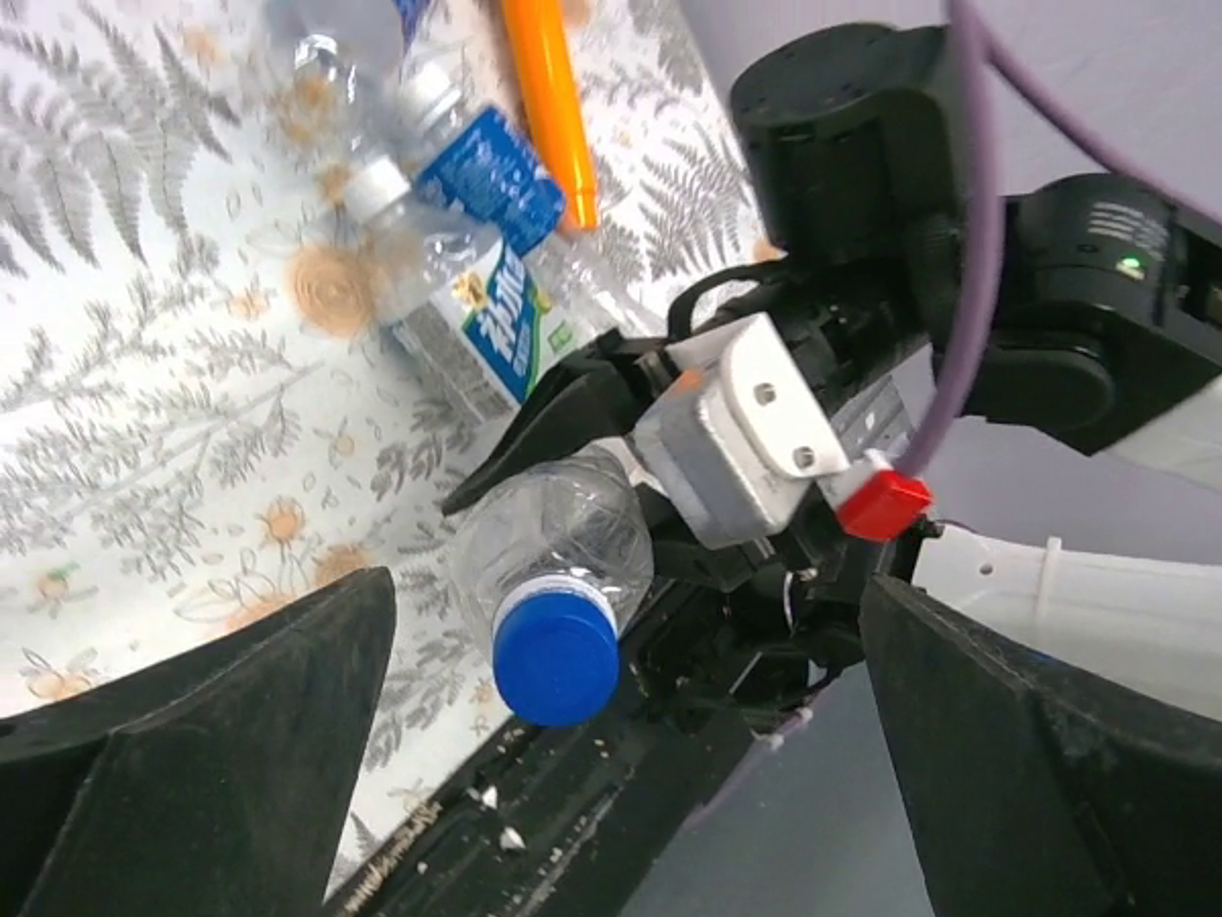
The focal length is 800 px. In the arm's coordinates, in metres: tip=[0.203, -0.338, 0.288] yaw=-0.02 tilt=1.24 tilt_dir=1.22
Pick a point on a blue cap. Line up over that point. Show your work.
Blue cap: pixel (554, 642)
Where the gripper would land: (200, 639)
Error right in the picture ~ 0.014 m
Error up in the picture ~ -0.008 m
Picture right, in the arm's axes = (cos(yaw), sin(yaw)) = (cos(-0.02), sin(-0.02)) = (1.000, -0.020)
Picture up, in the arm's axes = (-sin(yaw), cos(yaw)) = (0.020, 1.000)
Move = error right * picture right + error up * picture up = 0.014 * (1.000, -0.020) + (-0.008) * (0.020, 1.000) = (0.014, -0.008) m
New position = tip + move = (0.203, -0.338) + (0.014, -0.008) = (0.217, -0.346) m
Length of the move = sqrt(0.014**2 + (-0.008)**2) = 0.016 m
Already lined up (within 0.02 m)? 0.016 < 0.02, so yes
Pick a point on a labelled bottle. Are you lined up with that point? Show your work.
Labelled bottle: pixel (459, 296)
Where the gripper would land: (200, 639)
Error right in the picture ~ 0.072 m
Error up in the picture ~ 0.157 m
Picture right, in the arm's axes = (cos(yaw), sin(yaw)) = (cos(-0.02), sin(-0.02)) = (1.000, -0.020)
Picture up, in the arm's axes = (-sin(yaw), cos(yaw)) = (0.020, 1.000)
Move = error right * picture right + error up * picture up = 0.072 * (1.000, -0.020) + 0.157 * (0.020, 1.000) = (0.075, 0.156) m
New position = tip + move = (0.203, -0.338) + (0.075, 0.156) = (0.278, -0.182) m
Length of the move = sqrt(0.075**2 + 0.156**2) = 0.173 m
Lined up (within 0.02 m)? 0.173 >= 0.02, so no
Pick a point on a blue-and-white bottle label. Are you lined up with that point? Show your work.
Blue-and-white bottle label: pixel (491, 172)
Where the gripper would land: (200, 639)
Error right in the picture ~ 0.084 m
Error up in the picture ~ 0.230 m
Picture right, in the arm's axes = (cos(yaw), sin(yaw)) = (cos(-0.02), sin(-0.02)) = (1.000, -0.020)
Picture up, in the arm's axes = (-sin(yaw), cos(yaw)) = (0.020, 1.000)
Move = error right * picture right + error up * picture up = 0.084 * (1.000, -0.020) + 0.230 * (0.020, 1.000) = (0.089, 0.228) m
New position = tip + move = (0.203, -0.338) + (0.089, 0.228) = (0.292, -0.110) m
Length of the move = sqrt(0.089**2 + 0.228**2) = 0.245 m
Lined up (within 0.02 m)? 0.245 >= 0.02, so no
